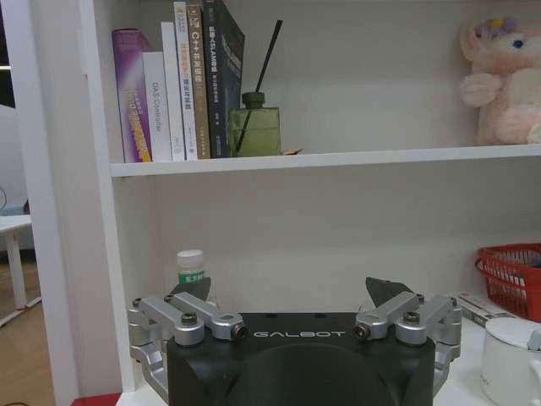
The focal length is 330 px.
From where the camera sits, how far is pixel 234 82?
627 millimetres

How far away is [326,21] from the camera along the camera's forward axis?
2.308 ft

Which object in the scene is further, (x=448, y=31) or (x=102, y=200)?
(x=448, y=31)

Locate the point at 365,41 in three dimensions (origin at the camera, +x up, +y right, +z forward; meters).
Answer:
(0.359, 0.204, 0.716)

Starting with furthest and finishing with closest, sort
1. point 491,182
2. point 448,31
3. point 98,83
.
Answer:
point 491,182, point 448,31, point 98,83

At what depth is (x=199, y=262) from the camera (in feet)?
1.713

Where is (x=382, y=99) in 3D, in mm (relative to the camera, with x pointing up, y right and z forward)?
(240, 246, 734)

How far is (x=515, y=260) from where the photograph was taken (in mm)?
792

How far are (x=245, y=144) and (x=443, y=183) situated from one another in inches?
18.90

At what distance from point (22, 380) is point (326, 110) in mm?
2179

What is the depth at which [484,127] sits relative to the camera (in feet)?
2.255

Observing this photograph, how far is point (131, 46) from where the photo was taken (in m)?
0.505

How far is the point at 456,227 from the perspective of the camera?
2.571 feet

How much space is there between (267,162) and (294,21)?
39.4 cm

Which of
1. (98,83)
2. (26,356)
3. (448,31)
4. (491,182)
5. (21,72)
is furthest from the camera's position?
(26,356)

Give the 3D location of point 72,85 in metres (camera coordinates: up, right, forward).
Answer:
(0.253, -0.410, 0.683)

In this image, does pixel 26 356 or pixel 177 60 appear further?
pixel 26 356

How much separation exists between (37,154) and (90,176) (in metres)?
0.112

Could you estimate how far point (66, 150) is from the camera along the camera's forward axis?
2.288 feet

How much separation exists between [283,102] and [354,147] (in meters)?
0.186

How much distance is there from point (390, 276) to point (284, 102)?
468 millimetres

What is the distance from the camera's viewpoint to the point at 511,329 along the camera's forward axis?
448 mm
